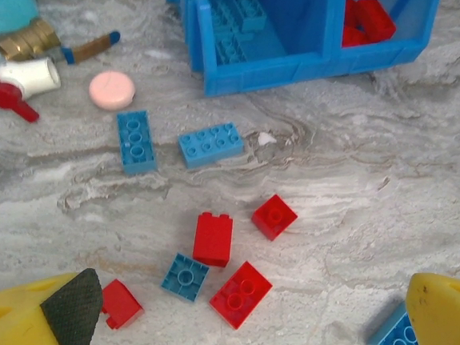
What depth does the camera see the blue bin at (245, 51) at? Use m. That's 0.428 m.
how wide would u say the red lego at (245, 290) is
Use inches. Just about 1.2 in.
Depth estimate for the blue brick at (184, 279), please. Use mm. The blue brick at (184, 279) sits about 270 mm away.
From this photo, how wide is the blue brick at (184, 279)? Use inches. 1.2 in or so.
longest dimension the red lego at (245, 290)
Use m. Looks like 0.047 m.
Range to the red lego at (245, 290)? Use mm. Maybe 270 mm.
